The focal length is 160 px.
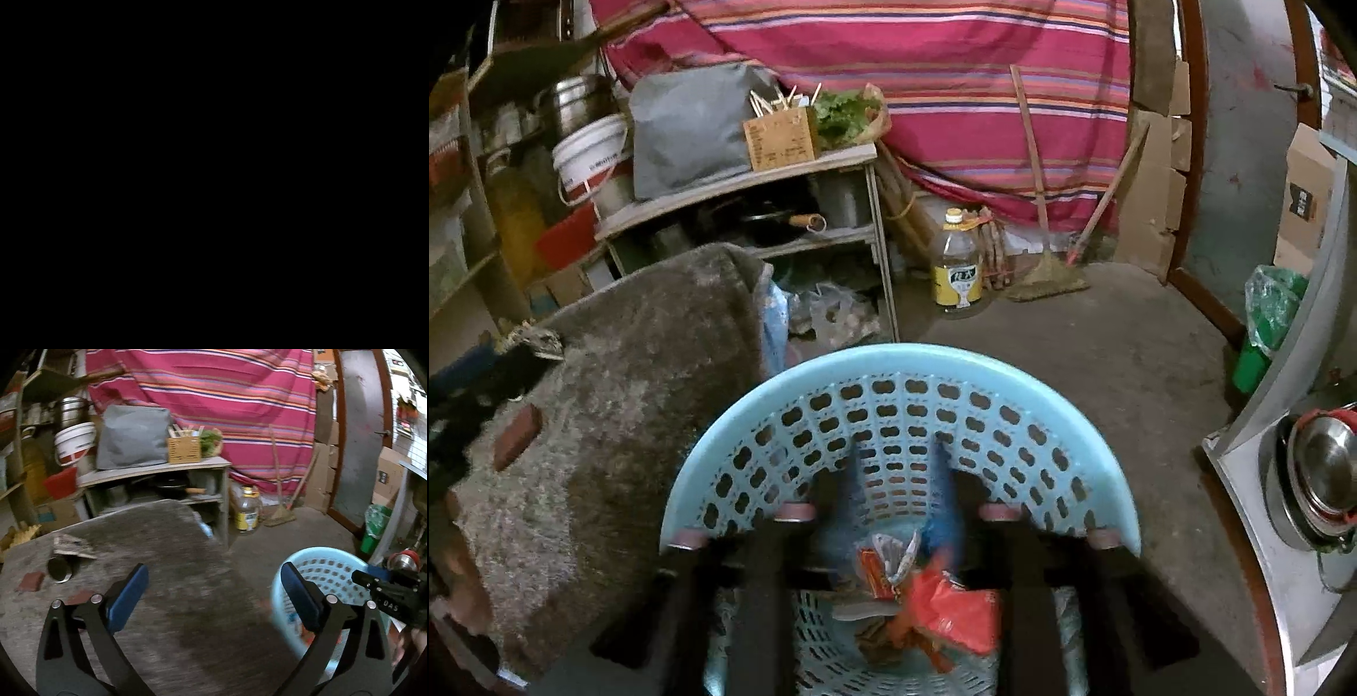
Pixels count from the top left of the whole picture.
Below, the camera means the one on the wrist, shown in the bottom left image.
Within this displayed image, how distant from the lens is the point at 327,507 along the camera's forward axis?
1387 millimetres

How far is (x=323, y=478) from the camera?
1.352m

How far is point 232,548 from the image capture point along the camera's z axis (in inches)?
41.85

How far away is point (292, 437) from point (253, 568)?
1113mm

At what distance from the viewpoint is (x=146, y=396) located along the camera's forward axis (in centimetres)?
79.3

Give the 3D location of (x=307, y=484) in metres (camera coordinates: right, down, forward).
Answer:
(0.951, -0.355, 1.449)

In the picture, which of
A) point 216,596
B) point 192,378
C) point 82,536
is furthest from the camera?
point 192,378

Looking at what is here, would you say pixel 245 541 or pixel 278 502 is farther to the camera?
pixel 278 502

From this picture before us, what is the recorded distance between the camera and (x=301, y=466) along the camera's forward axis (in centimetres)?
133.6

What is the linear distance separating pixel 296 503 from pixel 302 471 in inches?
13.07

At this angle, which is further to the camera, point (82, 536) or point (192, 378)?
point (192, 378)

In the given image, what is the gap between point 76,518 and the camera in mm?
566

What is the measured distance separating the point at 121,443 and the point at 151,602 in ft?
2.632

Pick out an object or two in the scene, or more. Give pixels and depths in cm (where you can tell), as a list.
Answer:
- light blue perforated basket (331, 563): 28.1 cm
- torn paper scrap (70, 544)
- grey table (173, 552): 29.8 cm
- green bin (374, 525)
- small metal cup (60, 569)
- broom (280, 514): 130.7 cm

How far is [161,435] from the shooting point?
0.706 meters

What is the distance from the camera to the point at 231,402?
0.942 meters

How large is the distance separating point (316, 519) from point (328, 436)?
2.729 ft

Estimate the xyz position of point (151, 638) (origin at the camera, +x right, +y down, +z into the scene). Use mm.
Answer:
(-78, 150, 157)
